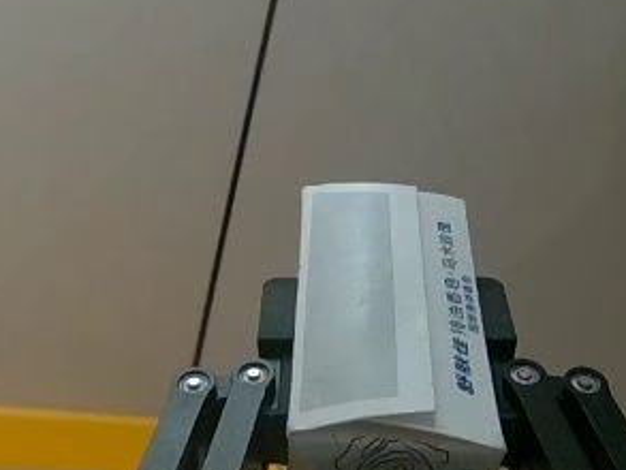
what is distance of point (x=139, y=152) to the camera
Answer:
About 44.4 centimetres
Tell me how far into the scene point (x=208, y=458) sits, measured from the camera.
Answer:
About 14.2 centimetres
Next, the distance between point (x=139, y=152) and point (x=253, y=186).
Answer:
About 6.4 centimetres
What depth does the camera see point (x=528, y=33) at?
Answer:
About 48.2 centimetres
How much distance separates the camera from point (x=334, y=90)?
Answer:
About 46.3 centimetres
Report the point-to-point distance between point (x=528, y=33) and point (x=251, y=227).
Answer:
About 19.8 centimetres
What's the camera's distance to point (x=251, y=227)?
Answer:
About 47.1 centimetres
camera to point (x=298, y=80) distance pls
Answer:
About 45.7 centimetres
